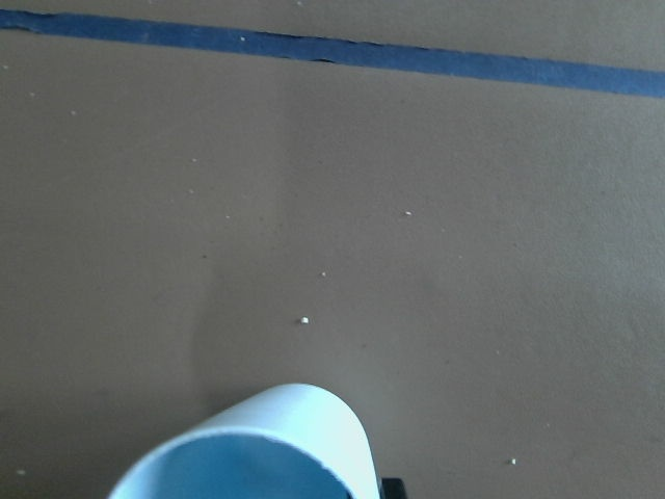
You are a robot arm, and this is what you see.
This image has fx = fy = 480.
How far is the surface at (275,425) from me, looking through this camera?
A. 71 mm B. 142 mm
B
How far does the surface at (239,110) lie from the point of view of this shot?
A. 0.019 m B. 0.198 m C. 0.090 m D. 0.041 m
B
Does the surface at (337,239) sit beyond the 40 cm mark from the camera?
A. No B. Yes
A
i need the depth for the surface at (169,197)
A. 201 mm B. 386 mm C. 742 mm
A
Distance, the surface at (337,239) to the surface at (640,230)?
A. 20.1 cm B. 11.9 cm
B
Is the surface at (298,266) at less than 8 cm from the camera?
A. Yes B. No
B
